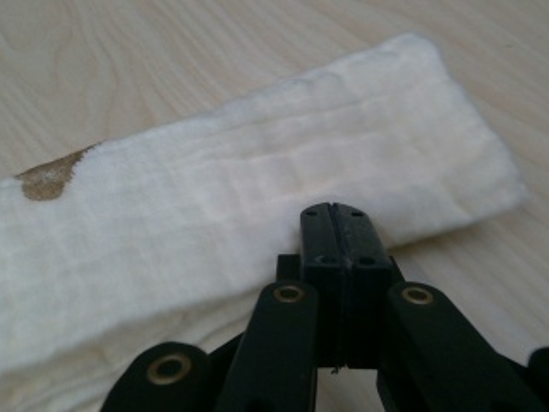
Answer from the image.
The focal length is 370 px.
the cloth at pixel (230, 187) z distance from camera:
10.7 centimetres.
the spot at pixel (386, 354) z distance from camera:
6.9 centimetres.
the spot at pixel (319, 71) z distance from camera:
13.3 centimetres.
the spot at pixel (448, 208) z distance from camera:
11.0 centimetres.
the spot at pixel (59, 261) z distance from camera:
9.6 centimetres.
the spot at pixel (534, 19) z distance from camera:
15.0 centimetres.
